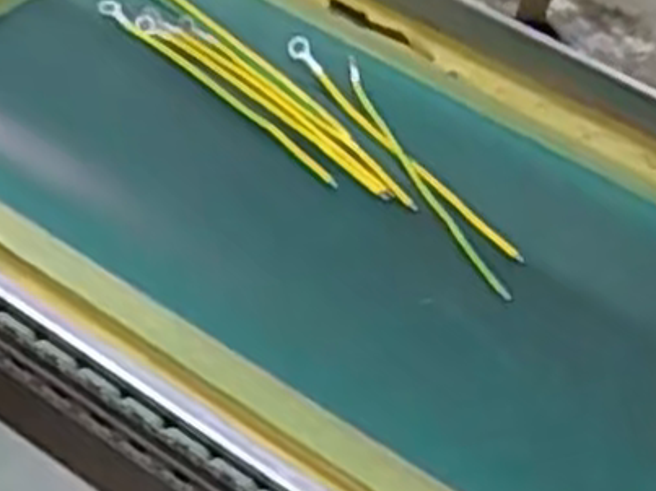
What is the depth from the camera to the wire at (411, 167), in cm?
43.4
